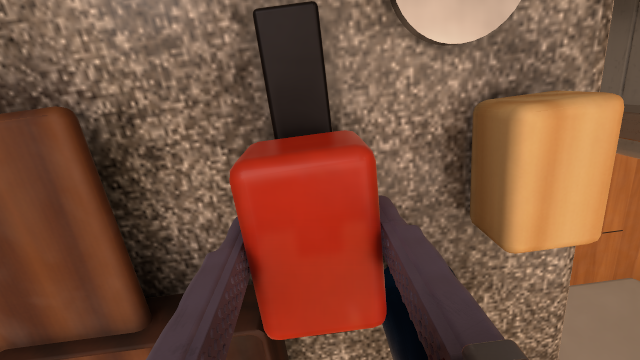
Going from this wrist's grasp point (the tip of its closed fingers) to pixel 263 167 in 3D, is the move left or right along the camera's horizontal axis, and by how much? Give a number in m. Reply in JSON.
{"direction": "left", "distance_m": 0.018}

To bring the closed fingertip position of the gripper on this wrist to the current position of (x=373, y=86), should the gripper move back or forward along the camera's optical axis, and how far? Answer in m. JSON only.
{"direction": "forward", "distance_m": 0.029}

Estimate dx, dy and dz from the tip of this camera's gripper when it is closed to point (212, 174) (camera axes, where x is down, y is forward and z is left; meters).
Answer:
(-0.025, 0.043, 0.070)

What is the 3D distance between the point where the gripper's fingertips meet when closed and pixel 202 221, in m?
0.098

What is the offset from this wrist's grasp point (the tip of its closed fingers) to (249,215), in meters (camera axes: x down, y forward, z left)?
(-0.007, -0.046, 0.024)

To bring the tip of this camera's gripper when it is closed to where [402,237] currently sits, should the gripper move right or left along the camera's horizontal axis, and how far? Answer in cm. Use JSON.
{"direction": "right", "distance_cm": 3.6}

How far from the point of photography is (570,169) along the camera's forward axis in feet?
0.540

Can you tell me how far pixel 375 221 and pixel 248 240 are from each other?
5.3cm

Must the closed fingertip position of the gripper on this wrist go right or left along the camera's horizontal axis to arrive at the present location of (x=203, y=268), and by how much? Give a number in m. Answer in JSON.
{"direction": "left", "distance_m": 0.041}

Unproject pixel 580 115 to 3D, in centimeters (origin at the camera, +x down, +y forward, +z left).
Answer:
(-3.3, 15.6, -13.3)

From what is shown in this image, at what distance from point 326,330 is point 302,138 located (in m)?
0.090

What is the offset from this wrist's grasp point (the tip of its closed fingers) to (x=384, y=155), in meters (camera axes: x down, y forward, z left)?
(-0.038, 0.043, -0.048)

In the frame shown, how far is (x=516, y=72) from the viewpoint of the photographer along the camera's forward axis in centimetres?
19.6

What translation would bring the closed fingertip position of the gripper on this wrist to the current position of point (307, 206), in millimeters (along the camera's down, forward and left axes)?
(-11, -47, 1)

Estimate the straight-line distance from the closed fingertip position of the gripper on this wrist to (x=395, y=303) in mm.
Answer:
91

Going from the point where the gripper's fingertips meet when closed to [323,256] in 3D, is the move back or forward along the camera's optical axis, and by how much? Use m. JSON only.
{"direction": "back", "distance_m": 0.039}

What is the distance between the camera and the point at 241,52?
186mm

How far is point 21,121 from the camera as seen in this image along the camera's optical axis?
0.156 meters

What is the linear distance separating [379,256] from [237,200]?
6.4cm

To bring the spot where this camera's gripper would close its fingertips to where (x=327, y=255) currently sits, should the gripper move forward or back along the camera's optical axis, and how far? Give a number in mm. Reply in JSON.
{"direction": "back", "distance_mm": 40}
